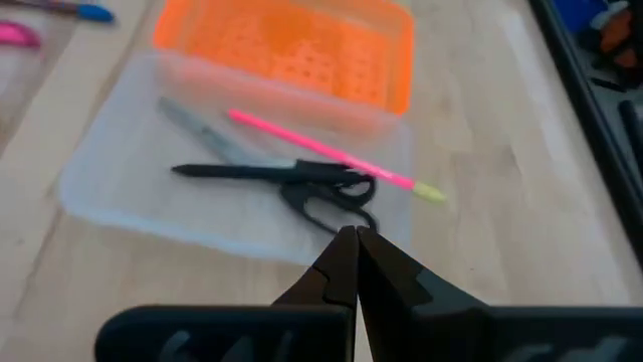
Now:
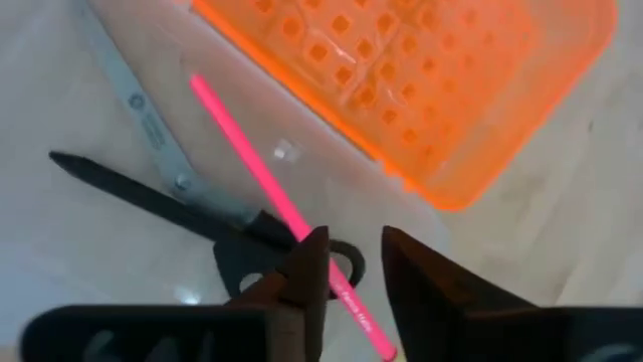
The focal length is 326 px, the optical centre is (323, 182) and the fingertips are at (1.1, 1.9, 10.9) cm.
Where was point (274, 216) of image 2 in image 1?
[307, 159]
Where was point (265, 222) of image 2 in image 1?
[303, 163]
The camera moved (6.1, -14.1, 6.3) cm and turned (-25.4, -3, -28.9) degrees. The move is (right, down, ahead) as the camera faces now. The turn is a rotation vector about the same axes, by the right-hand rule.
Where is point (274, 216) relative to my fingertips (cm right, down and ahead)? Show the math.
Same point in image 1: (307, 159)
Lens distortion: small
With the camera's turn undone = (307, 159) rotated by (25.4, 3, 28.9) degrees = (377, 4)
Parallax in y = 4 - 216 = -212 px
Pixels from centre = 4 - 182 = -178 px
Depth = (focal length × move down - pixels from centre × move ahead) / parallax = (326 × (-14.1) - (-178) × 6.3) / (-212) = (-4596.6 - (-1121.4)) / (-212) = -3475.2 / (-212) = 16.4 cm
Right of the camera = (x - centre x) × depth / focal length = (274 - 323) × 16.4 / 326 = -2.5 cm
Down from the camera = (y - centre y) × depth / focal length = (216 - 182) × 16.4 / 326 = 1.7 cm
From the fingertips = (right, down, depth) - fingertips = (-2.5, 1.7, 16.4) - (1.1, 1.9, 10.9) = (-3.6, -0.2, 5.5) cm
Between the fingers? no
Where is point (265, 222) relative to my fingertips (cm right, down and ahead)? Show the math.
Same point in image 1: (303, 163)
Lens distortion: small
With the camera's turn undone = (303, 163) rotated by (25.4, 3, 28.9) degrees = (371, 6)
Parallax in y = 6 - 222 = -216 px
Pixels from centre = 6 - 182 = -176 px
Depth = (focal length × move down - pixels from centre × move ahead) / parallax = (326 × (-14.1) - (-176) × 6.3) / (-216) = (-4596.6 - (-1108.8)) / (-216) = -3487.8 / (-216) = 16.1 cm
Right of the camera = (x - centre x) × depth / focal length = (265 - 323) × 16.1 / 326 = -2.9 cm
Down from the camera = (y - centre y) × depth / focal length = (222 - 182) × 16.1 / 326 = 2.0 cm
From the fingertips = (right, down, depth) - fingertips = (-2.9, 2.0, 16.1) - (1.1, 1.9, 10.9) = (-4.0, 0.1, 5.2) cm
Between the fingers? no
